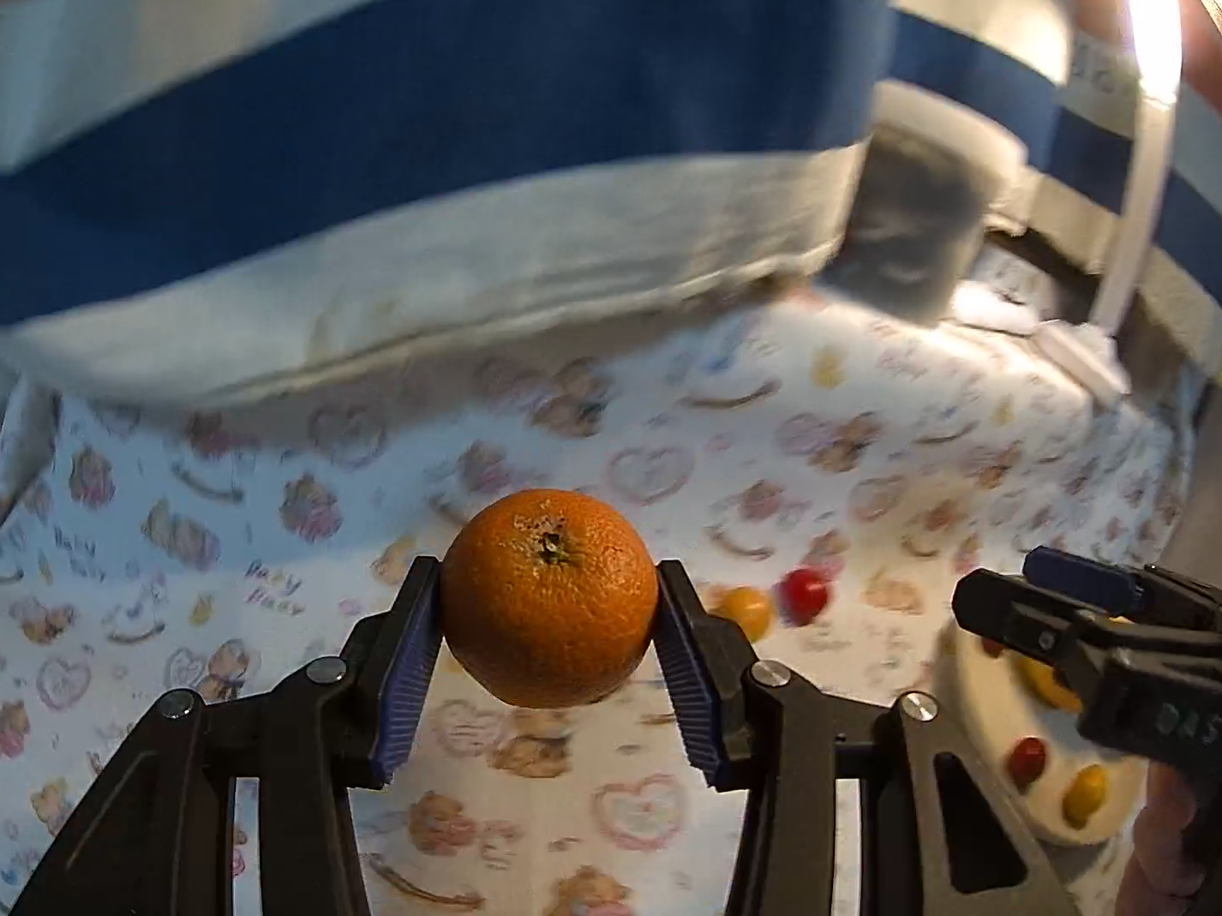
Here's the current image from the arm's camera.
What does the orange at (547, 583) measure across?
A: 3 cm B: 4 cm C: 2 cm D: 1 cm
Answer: B
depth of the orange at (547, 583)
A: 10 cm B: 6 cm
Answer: A
